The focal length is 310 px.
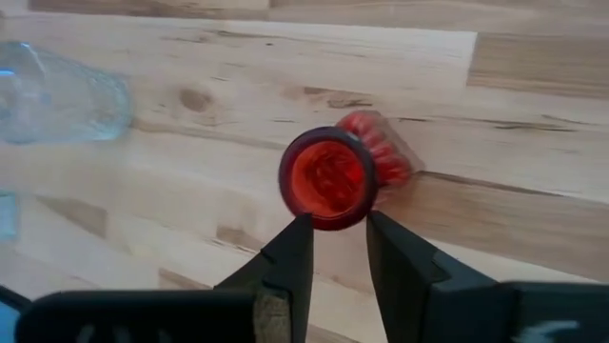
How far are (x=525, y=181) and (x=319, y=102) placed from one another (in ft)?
0.46

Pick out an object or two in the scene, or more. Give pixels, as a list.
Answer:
- ribbed red glass vase (335, 178)

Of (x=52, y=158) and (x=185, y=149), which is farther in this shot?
(x=52, y=158)

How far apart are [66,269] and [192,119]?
0.23 metres

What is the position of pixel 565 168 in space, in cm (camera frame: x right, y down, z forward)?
(14.7, -0.2, 17.6)

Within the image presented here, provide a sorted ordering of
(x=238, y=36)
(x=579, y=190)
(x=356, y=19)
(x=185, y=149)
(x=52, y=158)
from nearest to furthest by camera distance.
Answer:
(x=579, y=190) < (x=356, y=19) < (x=238, y=36) < (x=185, y=149) < (x=52, y=158)

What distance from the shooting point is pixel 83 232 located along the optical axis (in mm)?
317

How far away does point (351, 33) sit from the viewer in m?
0.21

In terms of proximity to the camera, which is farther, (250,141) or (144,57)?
(144,57)

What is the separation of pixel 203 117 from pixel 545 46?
0.783 feet

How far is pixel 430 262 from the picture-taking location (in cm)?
6.8

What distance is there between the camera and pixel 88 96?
236mm

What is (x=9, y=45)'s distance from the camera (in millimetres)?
215

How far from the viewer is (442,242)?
7.90 inches

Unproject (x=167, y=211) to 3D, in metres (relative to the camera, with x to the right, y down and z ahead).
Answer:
(-0.127, 0.035, 0.276)

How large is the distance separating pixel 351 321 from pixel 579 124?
0.624 feet

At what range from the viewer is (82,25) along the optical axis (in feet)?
0.97

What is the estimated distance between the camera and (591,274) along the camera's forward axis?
0.576 feet
